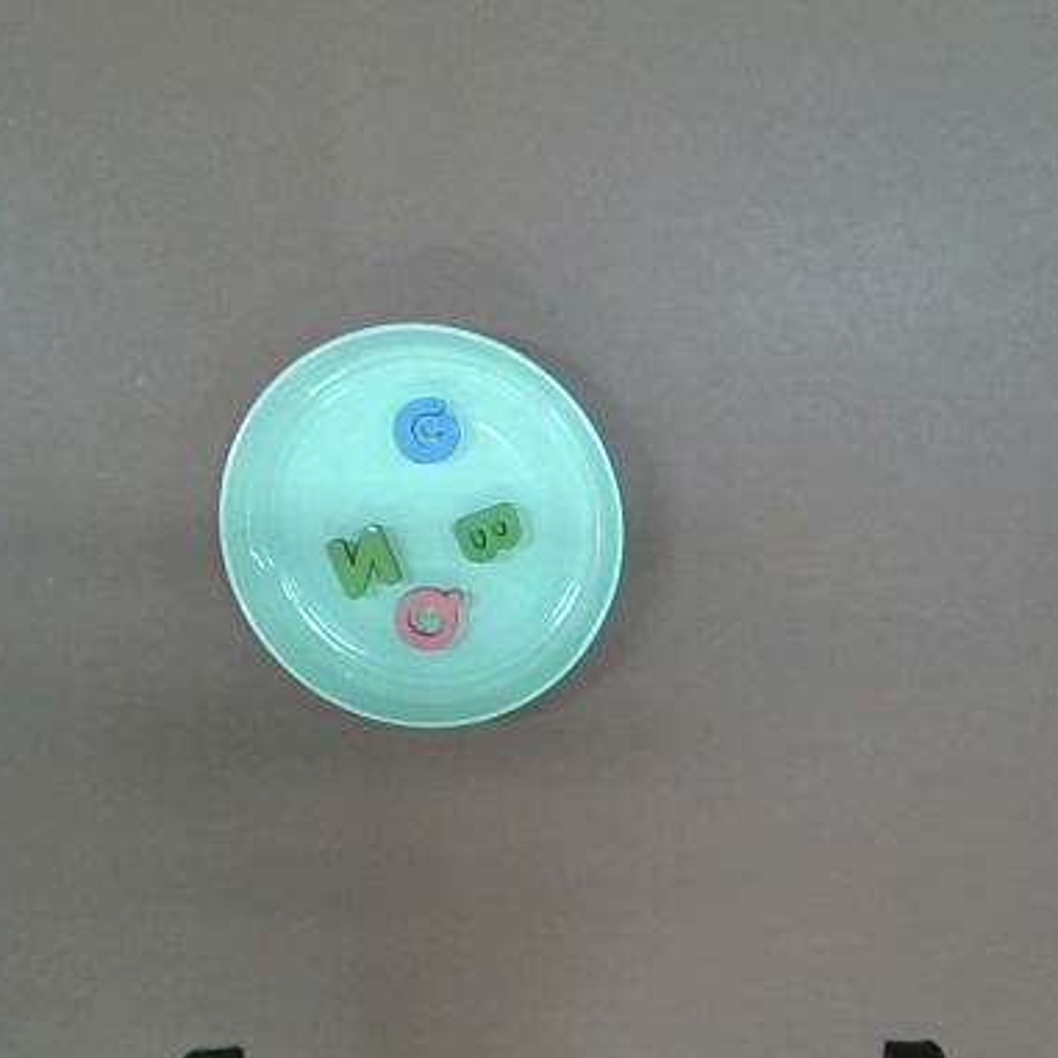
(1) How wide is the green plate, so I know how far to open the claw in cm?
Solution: 20cm
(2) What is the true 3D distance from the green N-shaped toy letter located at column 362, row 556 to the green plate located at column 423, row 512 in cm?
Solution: Best guess: 4cm.
